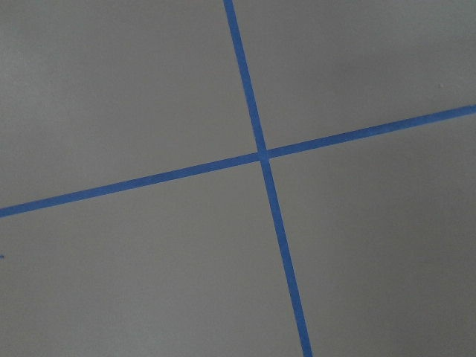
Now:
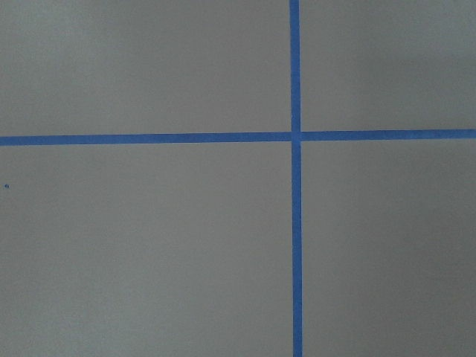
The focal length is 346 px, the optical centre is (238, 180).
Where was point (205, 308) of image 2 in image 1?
[211, 335]
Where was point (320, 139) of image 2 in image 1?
[286, 153]
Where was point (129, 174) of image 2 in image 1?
[114, 222]
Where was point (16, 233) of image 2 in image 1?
[19, 300]
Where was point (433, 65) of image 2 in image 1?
[377, 63]
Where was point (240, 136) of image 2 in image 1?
[211, 166]
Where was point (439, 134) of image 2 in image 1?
[397, 126]
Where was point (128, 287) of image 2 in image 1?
[134, 330]
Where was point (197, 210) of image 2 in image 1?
[185, 243]
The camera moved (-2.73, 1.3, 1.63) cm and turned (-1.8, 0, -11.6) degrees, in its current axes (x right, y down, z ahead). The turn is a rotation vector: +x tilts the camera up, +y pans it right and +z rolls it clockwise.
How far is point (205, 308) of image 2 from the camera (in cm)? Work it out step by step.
Match in image 1: (211, 335)
Lens distortion: small
Corrected for the turn = (211, 335) rotated by (1.8, 0, 11.6) degrees = (182, 314)
Parallax in x = 182 - 205 = -23 px
Pixels from centre = 182 - 238 = -56 px
Depth = (focal length · move right - pixels from centre · move ahead) / parallax = (346 · (-2.73) - (-56) · 1.63) / (-23) = (-944.58 - (-91.28)) / (-23) = -853.3 / (-23) = 37.1 cm
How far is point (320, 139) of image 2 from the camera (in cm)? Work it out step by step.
Match in image 1: (286, 153)
Lens distortion: small
Corrected for the turn = (286, 153) rotated by (1.8, 0, 11.6) degrees = (292, 152)
Parallax in x = 292 - 320 = -28 px
Pixels from centre = 292 - 238 = 54 px
Depth = (focal length · move right - pixels from centre · move ahead) / parallax = (346 · (-2.73) - 54 · 1.63) / (-28) = (-944.58 - 88.02) / (-28) = -1032.6 / (-28) = 36.9 cm
